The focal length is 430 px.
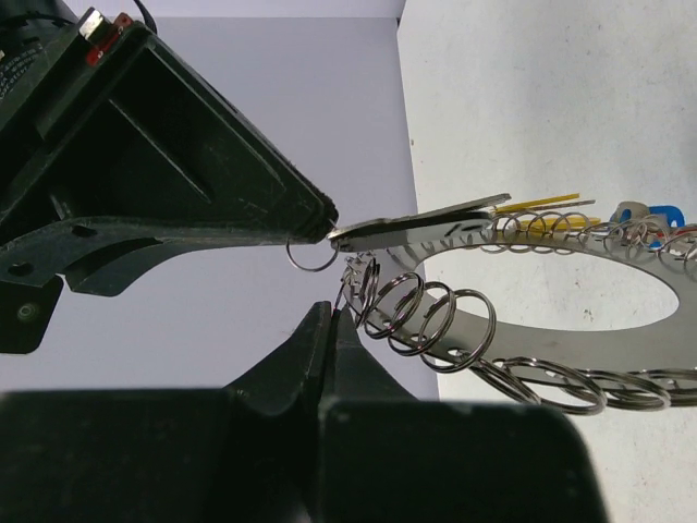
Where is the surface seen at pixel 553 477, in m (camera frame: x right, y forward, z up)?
(0.015, 0.030, -0.015)

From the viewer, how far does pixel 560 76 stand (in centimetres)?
35.2

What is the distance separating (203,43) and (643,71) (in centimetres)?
82.5

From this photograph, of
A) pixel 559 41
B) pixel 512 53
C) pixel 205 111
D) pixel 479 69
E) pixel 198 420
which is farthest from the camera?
pixel 479 69

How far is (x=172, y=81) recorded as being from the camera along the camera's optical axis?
0.435 feet

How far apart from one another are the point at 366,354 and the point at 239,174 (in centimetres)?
6.8

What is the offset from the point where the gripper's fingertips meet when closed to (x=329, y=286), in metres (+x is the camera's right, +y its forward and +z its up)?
(-0.025, 0.621, -0.018)

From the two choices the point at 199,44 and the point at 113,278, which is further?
the point at 199,44

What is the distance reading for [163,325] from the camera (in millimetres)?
722

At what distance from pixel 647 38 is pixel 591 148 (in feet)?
0.253

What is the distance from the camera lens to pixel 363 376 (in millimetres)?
86

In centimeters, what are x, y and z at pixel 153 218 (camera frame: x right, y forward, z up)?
(-6.2, 13.6, 1.5)

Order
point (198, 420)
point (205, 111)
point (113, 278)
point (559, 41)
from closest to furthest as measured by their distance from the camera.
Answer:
point (198, 420) < point (205, 111) < point (113, 278) < point (559, 41)

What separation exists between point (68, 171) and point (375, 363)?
12.3 cm

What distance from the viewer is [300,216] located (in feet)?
0.409

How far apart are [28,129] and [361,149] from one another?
732 millimetres

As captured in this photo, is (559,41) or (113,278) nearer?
(113,278)

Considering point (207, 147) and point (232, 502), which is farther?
point (207, 147)

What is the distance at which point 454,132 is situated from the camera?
597 millimetres

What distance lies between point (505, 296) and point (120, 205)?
42.0 cm

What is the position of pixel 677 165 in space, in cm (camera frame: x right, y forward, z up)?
(19.3, 24.6, 5.9)

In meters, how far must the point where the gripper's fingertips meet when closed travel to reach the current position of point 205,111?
0.077

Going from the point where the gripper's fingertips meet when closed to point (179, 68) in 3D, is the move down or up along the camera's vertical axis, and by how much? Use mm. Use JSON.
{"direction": "up", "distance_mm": 78}

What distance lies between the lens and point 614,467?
12.37 inches

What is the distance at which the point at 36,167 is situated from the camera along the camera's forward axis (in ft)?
0.460

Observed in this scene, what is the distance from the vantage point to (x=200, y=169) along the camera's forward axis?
0.132m

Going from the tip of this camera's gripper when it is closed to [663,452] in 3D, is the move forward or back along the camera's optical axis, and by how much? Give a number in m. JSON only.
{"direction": "forward", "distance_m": 0.120}
